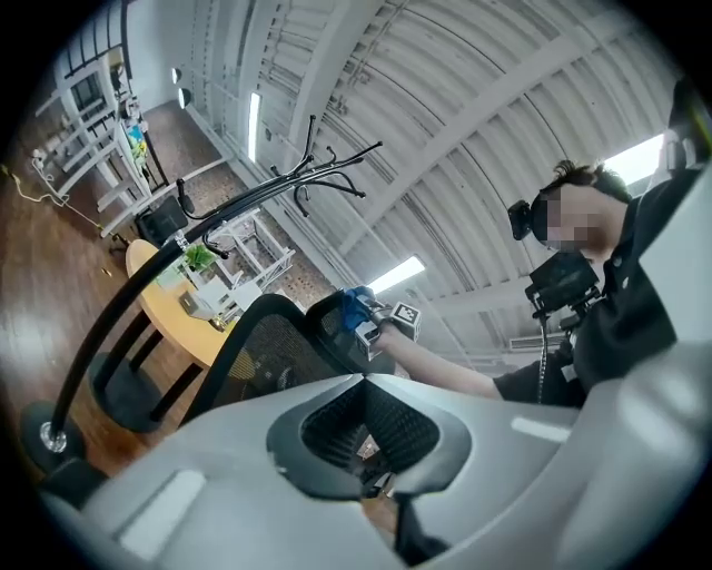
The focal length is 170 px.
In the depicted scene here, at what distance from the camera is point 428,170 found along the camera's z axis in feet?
4.980

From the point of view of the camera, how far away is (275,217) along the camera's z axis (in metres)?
3.065

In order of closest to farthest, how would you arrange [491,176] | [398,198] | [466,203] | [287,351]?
[287,351]
[491,176]
[466,203]
[398,198]

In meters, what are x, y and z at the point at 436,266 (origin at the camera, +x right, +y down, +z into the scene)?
(1.082, -0.320, 2.269)

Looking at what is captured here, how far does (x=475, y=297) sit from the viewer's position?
2.009 meters

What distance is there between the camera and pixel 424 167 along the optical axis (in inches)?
52.42

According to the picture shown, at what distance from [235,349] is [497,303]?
2389mm

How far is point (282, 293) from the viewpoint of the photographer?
2803 mm

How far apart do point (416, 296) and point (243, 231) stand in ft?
9.799

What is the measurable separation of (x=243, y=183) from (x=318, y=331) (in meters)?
4.369

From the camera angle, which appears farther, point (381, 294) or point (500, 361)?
point (381, 294)

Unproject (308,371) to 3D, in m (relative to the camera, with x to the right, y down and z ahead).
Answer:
(-0.125, 0.198, 0.372)

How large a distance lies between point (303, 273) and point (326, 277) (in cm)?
46.4

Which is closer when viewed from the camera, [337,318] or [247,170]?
[337,318]

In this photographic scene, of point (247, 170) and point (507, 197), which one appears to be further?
point (247, 170)

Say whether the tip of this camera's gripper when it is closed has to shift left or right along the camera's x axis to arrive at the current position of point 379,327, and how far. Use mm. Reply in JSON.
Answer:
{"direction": "right", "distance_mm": 37}

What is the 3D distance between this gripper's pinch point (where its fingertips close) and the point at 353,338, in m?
0.364

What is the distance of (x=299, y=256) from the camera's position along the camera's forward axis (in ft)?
10.327

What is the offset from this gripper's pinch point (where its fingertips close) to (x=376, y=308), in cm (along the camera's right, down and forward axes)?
(3.2, -0.3, 31.0)

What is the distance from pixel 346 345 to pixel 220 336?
0.898 meters

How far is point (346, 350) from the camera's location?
1.464ft

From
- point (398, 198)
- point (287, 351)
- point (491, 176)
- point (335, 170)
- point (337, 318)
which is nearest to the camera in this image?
point (287, 351)

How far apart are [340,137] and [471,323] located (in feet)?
11.112

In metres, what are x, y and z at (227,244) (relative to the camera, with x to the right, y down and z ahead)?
(-2.360, -0.794, 2.475)

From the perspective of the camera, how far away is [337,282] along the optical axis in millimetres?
3322

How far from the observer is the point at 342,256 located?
122.61 inches

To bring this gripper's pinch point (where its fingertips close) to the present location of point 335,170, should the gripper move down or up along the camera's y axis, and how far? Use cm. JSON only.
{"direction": "up", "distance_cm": 54.6}
